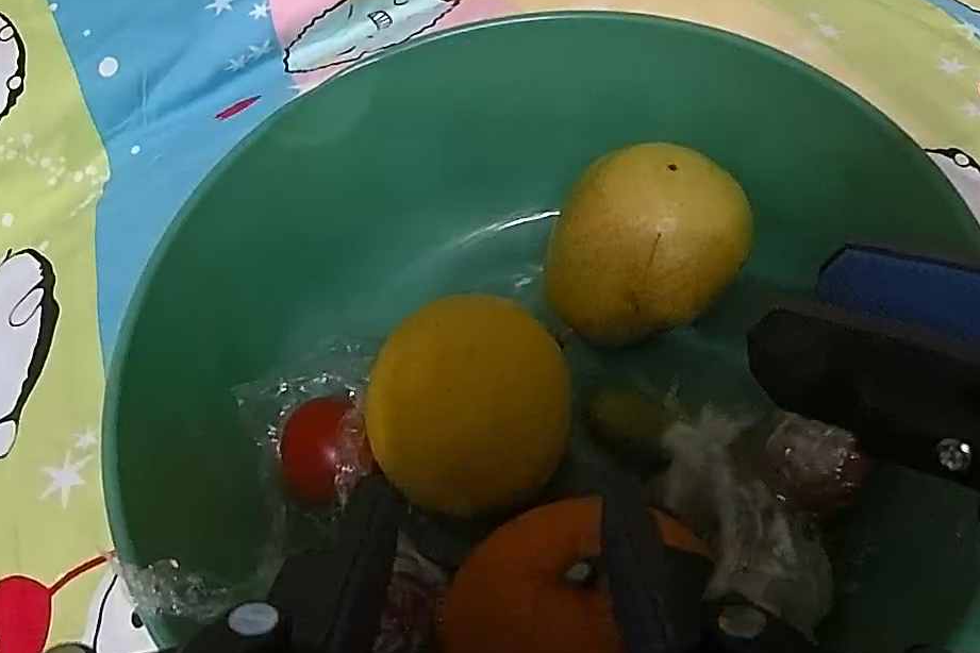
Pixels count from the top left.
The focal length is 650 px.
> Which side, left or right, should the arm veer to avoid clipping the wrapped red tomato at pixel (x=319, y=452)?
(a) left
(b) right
(b)
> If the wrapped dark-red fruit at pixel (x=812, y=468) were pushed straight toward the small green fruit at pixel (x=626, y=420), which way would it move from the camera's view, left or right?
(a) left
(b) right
(a)
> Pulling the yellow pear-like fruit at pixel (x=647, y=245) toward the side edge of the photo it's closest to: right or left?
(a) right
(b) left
(a)
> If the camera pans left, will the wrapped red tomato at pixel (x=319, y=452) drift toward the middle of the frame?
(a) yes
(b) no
(a)
